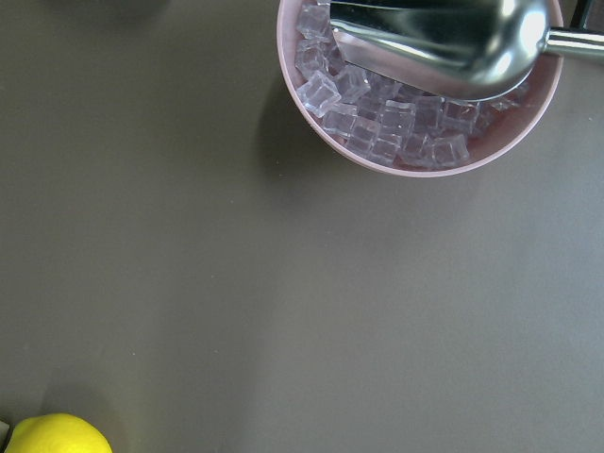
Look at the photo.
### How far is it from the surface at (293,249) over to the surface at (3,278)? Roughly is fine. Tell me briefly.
Roughly 26 cm.

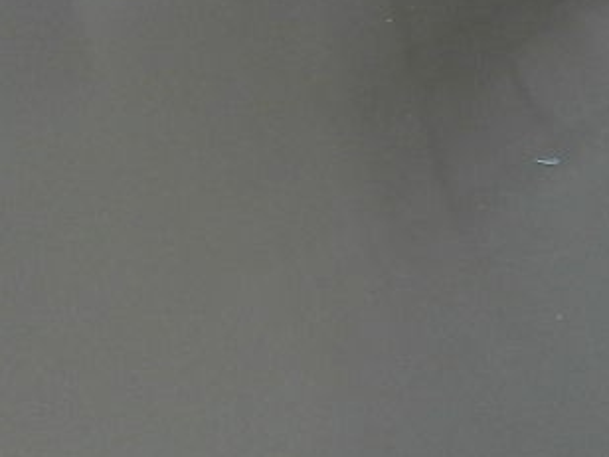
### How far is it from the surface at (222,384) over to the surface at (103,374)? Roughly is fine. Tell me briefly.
Roughly 5 cm.

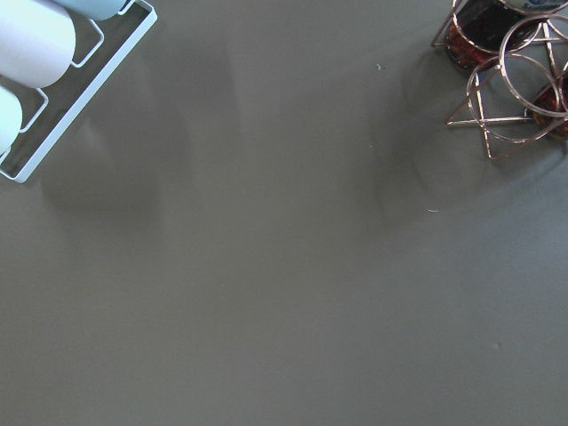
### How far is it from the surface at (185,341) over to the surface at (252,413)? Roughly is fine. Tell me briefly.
Roughly 9 cm.

